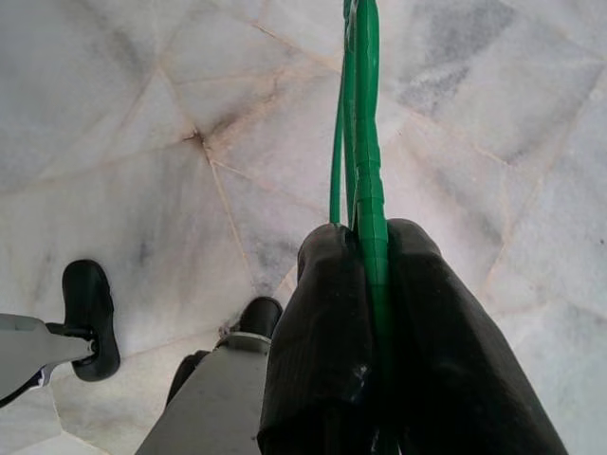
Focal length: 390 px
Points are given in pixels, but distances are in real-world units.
Prompt: The spot at [422, 151] to the spot at [50, 409], how far? Roughly is fine. Reply in plain English.
Response: My estimate is 75 cm.

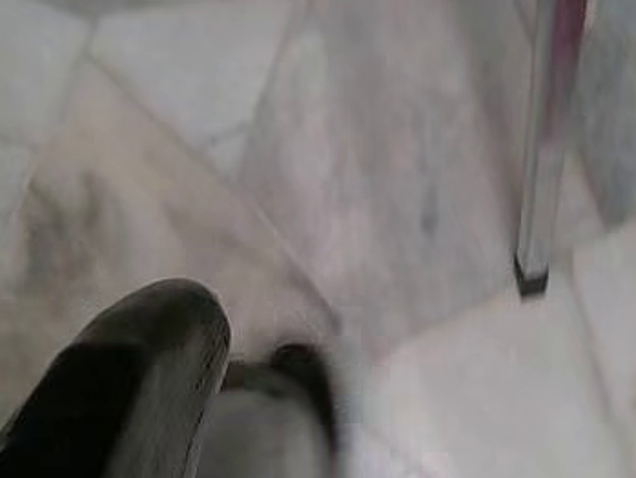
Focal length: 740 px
Prompt: The shiny metal leg at [562, 77] to the spot at [618, 201], how far? Roughly is fine. Reply in plain English.
Response: My estimate is 27 cm.

